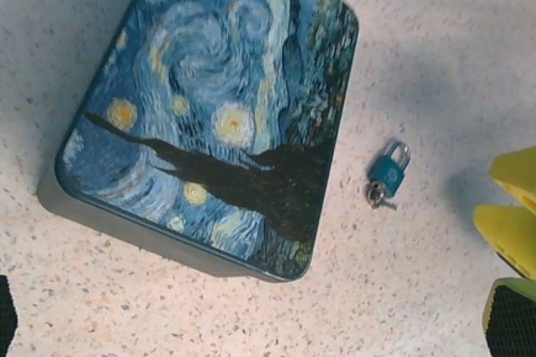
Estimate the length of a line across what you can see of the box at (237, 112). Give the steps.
Real size ≈ 12.6 cm
Edges: (109, 49), (331, 159)
Size in pixels = √((331 - 109)² + (159 - 49)²) = 248 px
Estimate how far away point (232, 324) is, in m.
0.284
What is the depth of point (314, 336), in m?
0.308
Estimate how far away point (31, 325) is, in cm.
23.4
